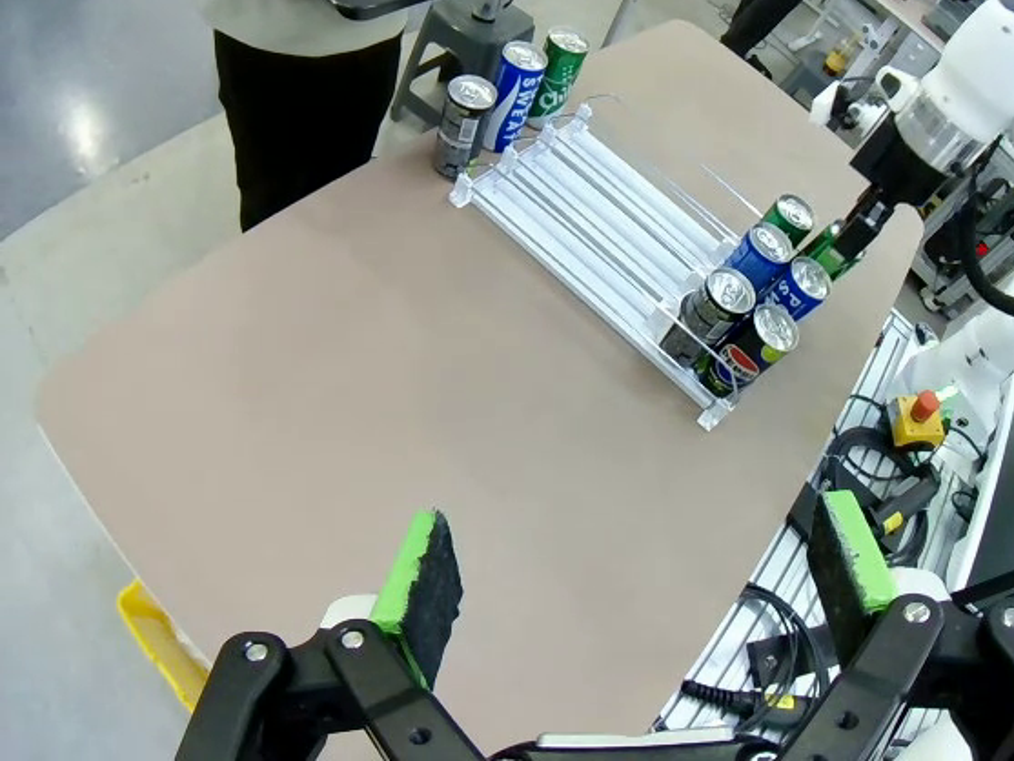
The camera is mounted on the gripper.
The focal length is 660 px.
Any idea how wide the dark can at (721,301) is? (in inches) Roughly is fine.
2 in
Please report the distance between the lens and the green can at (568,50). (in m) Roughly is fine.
0.73 m
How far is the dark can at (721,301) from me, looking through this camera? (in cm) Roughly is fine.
60 cm
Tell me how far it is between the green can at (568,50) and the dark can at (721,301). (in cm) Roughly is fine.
36 cm
